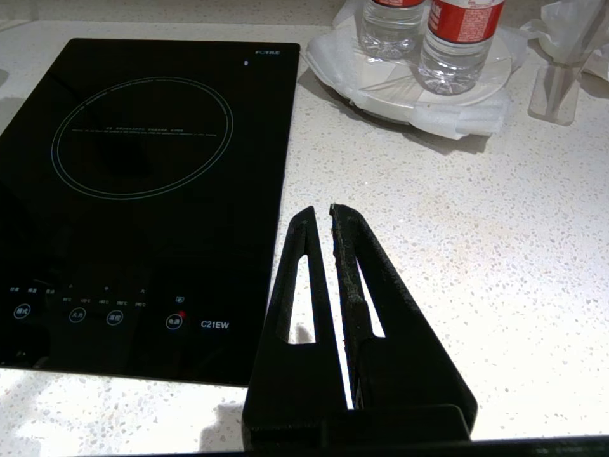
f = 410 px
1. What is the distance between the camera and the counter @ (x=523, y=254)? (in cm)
About 35.0cm.
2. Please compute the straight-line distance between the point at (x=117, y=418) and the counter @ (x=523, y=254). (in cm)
About 34.1cm.
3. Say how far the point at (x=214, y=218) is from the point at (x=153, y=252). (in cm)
About 6.0cm.
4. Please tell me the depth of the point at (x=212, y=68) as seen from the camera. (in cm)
About 49.5cm.
